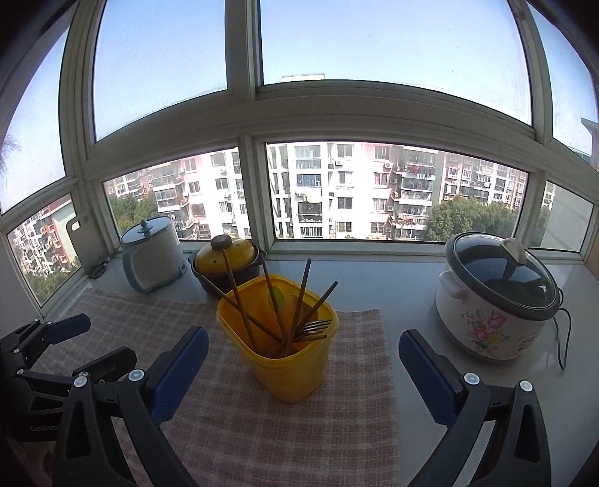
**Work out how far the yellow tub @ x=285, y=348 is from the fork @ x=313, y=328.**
Around 5.4 centimeters.

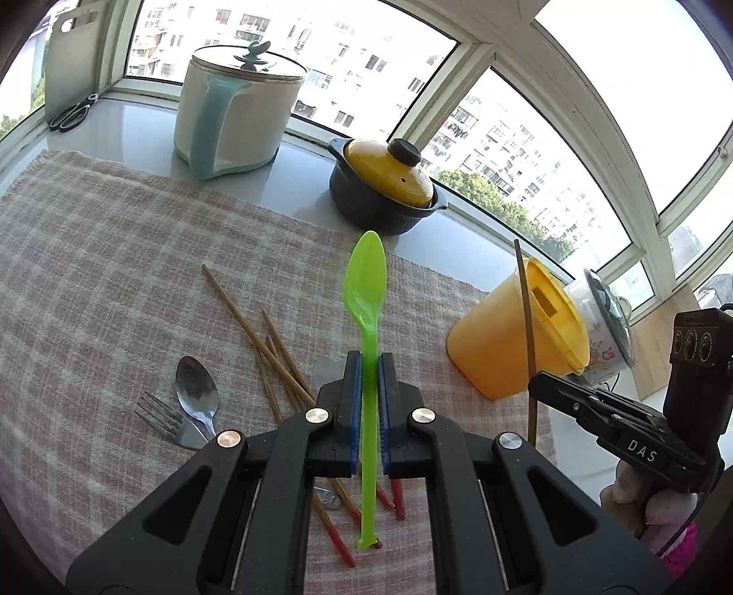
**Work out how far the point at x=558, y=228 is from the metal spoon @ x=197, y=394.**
Around 88.6 centimeters.

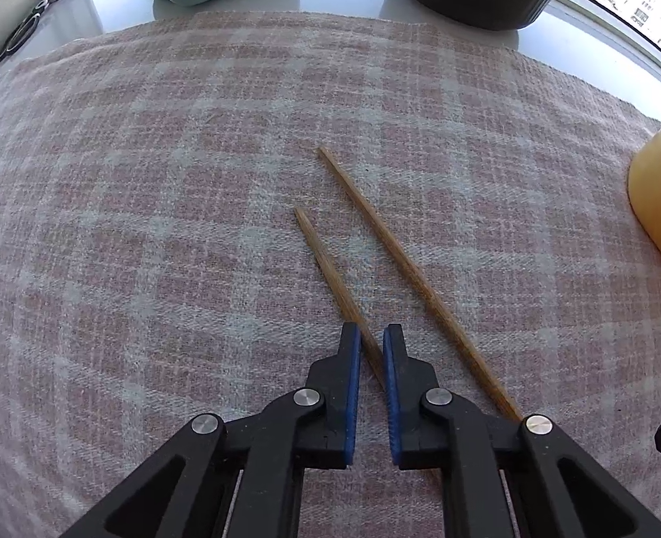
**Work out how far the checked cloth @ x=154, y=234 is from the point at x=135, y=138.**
Around 6.6 centimeters.

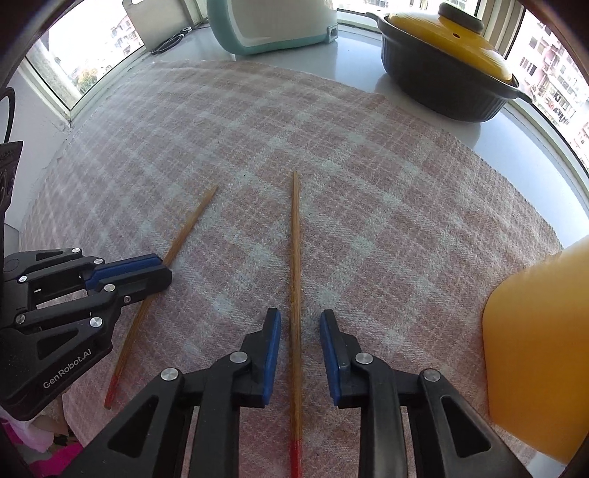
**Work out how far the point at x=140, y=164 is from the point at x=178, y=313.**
Around 15.8 centimeters.

